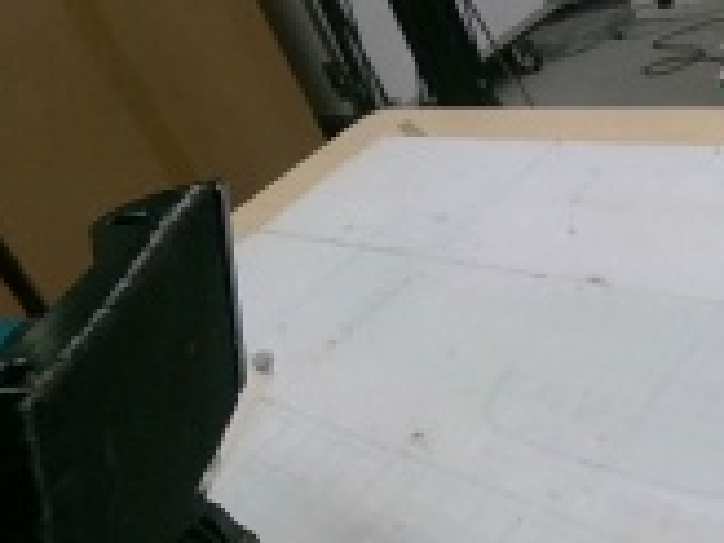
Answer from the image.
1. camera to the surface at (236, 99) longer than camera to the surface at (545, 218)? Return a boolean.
True
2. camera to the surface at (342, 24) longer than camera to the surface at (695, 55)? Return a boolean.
False
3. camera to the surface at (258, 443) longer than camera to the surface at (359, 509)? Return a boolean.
True
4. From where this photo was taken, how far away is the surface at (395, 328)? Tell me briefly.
The camera is 51.9 cm from the surface at (395, 328).
